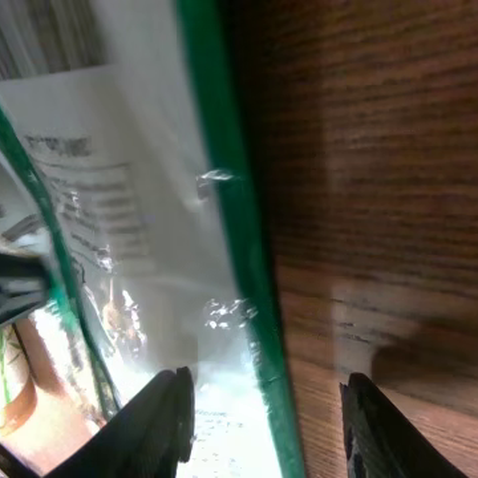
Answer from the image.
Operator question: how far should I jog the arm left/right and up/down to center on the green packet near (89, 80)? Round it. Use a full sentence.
To face the green packet near (89, 80) head-on, the hand should translate 0.03 meters to the left and 0.06 meters up.
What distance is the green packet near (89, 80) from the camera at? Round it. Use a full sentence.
The estimated depth of the green packet near (89, 80) from the camera is 0.08 meters.
